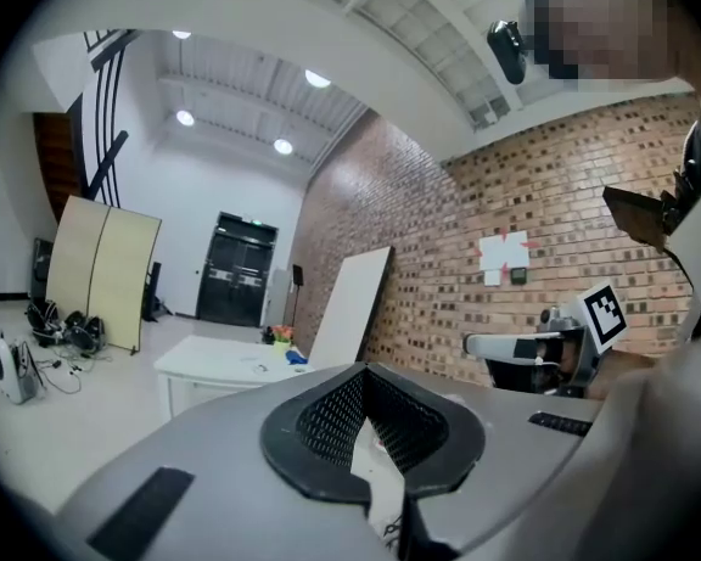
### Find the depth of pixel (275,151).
I'd estimate 558.7 cm.

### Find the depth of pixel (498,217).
I'd estimate 93.1 cm.

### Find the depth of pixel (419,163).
I'd estimate 163.6 cm.

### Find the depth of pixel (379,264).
I'd estimate 175.9 cm.

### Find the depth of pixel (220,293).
I'd estimate 502.8 cm.

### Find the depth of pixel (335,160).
I'd estimate 422.6 cm.

